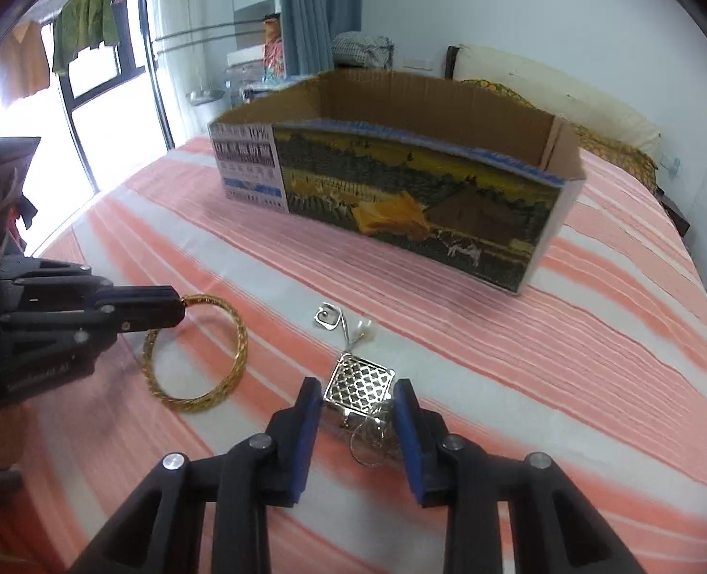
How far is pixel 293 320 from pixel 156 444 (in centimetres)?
10.6

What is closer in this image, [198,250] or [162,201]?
[198,250]

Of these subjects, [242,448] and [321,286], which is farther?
[321,286]

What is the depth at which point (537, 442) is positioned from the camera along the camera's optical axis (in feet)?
0.36

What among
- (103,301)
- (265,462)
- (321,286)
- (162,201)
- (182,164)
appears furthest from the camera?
(182,164)

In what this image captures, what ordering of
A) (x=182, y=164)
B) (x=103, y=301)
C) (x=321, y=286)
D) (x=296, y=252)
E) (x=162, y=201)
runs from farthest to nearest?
(x=182, y=164) > (x=162, y=201) > (x=296, y=252) > (x=321, y=286) > (x=103, y=301)

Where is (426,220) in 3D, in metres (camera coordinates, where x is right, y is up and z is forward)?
(0.045, 0.041, 0.173)

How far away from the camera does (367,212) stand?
19.3cm

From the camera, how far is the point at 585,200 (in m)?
0.27

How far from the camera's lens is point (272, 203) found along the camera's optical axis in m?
0.24

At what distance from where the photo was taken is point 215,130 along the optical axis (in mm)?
207

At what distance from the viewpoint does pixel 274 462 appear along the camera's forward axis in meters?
0.07

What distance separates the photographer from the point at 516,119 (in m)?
0.24

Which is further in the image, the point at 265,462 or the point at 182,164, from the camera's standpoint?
the point at 182,164

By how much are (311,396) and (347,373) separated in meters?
0.04

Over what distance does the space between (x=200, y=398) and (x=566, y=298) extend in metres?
0.24

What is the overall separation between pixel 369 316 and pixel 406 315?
2.1cm

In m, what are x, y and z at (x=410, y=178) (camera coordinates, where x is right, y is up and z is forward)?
(0.032, 0.063, 0.158)

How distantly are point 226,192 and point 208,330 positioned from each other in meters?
0.16

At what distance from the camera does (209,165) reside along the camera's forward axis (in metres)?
0.33

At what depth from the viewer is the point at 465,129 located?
28.0 centimetres

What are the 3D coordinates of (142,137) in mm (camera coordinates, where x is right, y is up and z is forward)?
(-2203, 1622, 2202)
